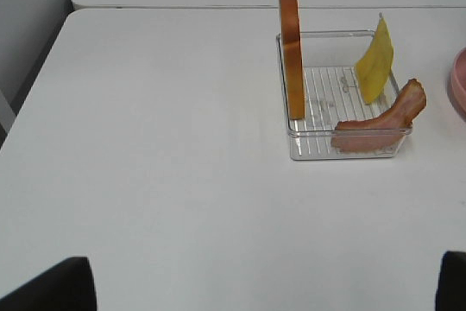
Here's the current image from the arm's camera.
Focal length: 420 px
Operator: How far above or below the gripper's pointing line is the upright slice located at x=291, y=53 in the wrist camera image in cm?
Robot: 3.0 cm up in the tool frame.
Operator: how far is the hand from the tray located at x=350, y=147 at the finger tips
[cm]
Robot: It measures 37.0 cm.
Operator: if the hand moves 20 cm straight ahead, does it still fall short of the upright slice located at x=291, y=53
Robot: Yes.
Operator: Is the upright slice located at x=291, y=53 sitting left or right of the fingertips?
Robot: Pretty sure it's right.
